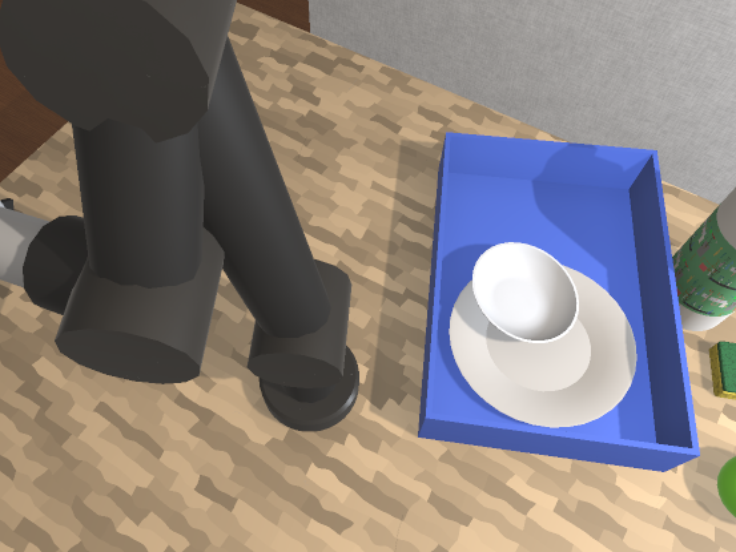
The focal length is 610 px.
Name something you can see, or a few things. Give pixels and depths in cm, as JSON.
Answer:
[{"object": "plate", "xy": [551, 370], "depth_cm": 71.3}]

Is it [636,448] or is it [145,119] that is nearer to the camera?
[145,119]

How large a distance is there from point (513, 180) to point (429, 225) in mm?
139

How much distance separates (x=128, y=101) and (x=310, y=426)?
18.18 inches

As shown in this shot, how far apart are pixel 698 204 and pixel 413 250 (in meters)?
0.39

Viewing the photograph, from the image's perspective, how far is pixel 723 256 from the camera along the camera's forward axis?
64.1 cm

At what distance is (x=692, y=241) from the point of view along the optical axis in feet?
2.25

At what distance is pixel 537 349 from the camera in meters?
0.73

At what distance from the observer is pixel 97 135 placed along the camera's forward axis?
0.898 feet

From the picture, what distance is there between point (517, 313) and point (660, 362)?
0.521 feet

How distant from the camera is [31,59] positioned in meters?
0.24

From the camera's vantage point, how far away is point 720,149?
1.13 m

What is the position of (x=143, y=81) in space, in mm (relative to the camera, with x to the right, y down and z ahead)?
(-93, -81, 246)

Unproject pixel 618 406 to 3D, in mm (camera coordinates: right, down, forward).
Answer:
(277, 146, 699)

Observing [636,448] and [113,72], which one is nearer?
[113,72]

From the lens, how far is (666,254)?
28.15 inches

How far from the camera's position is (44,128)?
76.09 inches

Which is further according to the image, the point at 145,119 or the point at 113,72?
the point at 145,119
